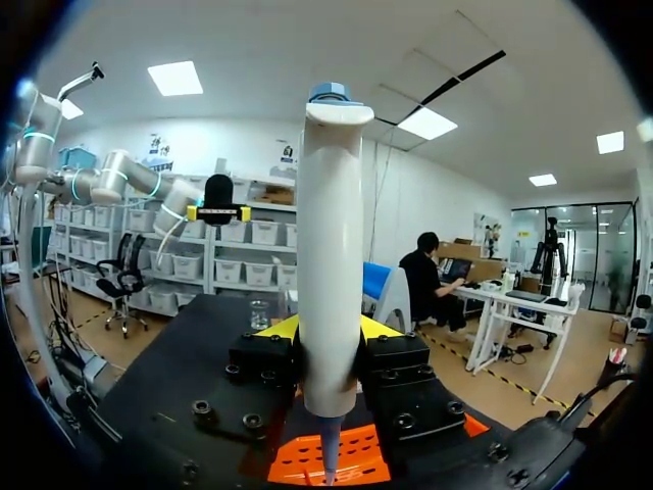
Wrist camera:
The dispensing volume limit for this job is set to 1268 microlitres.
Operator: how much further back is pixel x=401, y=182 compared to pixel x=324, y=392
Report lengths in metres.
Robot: about 3.10m
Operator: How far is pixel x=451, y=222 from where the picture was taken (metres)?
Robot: about 3.52m
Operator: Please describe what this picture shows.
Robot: A black gripper holds a white pipette-like instrument upright over a dark table in a workspace with robotic arms, storage shelves and a person seated at a desk.
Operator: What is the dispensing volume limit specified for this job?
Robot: 1268 microlitres
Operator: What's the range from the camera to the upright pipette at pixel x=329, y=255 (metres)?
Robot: about 0.07m
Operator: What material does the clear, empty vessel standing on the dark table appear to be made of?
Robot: Glass or clear plastic
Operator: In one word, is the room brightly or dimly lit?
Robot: Brightly
